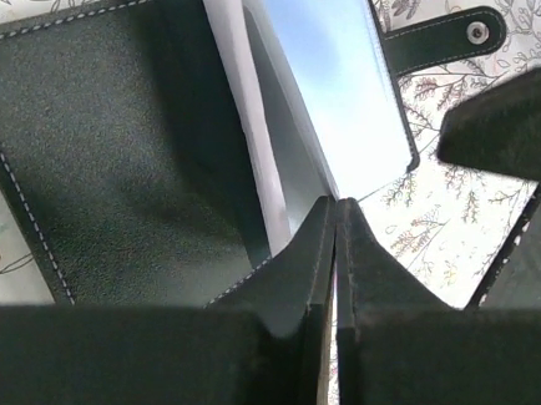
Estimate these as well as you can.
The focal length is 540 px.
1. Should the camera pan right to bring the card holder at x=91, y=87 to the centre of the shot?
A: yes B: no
B
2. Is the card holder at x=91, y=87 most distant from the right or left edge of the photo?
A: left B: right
B
